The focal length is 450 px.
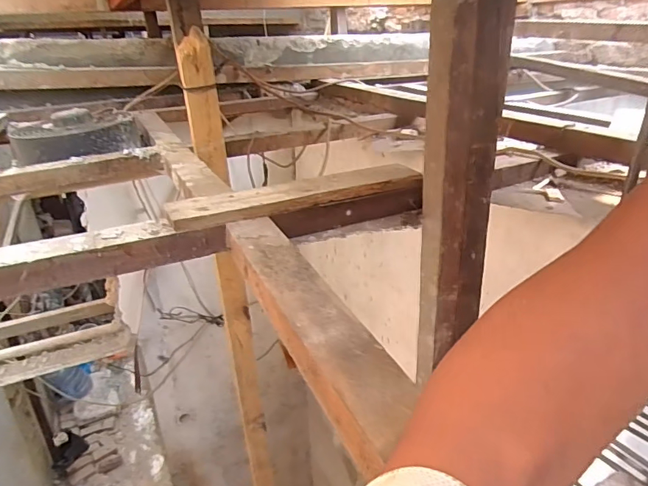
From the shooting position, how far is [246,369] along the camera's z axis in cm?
120.2

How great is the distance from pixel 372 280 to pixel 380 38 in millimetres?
1045

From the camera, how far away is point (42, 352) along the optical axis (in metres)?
1.795

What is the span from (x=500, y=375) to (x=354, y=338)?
18.4 centimetres

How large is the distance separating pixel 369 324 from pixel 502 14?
114.8 cm

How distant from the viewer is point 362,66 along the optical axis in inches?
69.35

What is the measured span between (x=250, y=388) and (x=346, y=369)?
3.107 feet

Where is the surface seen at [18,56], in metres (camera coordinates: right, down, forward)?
(-0.916, -0.558, 1.346)

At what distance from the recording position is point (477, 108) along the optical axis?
654 millimetres

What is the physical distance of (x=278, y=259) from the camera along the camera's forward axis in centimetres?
50.6

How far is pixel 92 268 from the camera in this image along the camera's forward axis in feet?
1.706

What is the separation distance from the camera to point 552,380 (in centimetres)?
22.2

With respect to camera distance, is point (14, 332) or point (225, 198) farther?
point (14, 332)

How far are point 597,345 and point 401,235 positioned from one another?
1.166 metres

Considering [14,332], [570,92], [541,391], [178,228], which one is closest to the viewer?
[541,391]

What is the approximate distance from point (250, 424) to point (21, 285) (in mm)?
945

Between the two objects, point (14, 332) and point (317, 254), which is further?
point (14, 332)

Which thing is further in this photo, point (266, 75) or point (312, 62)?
point (312, 62)

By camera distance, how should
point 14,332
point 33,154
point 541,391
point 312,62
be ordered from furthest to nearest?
point 14,332, point 312,62, point 33,154, point 541,391

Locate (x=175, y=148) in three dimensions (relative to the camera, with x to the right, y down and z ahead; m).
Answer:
(-0.336, -0.212, 1.012)

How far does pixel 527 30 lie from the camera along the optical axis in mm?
1759

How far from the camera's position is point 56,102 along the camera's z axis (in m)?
1.415

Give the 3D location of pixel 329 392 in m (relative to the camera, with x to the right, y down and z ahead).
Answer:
(0.004, 0.117, 0.352)
